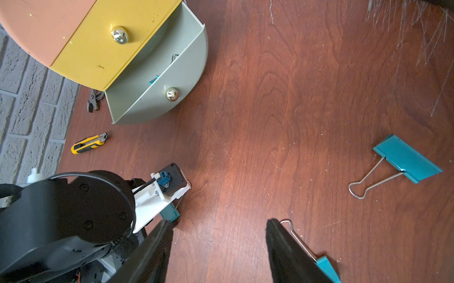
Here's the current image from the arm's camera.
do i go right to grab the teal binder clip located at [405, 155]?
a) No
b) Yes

b

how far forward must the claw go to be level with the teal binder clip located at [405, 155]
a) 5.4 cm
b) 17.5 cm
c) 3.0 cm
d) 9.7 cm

d

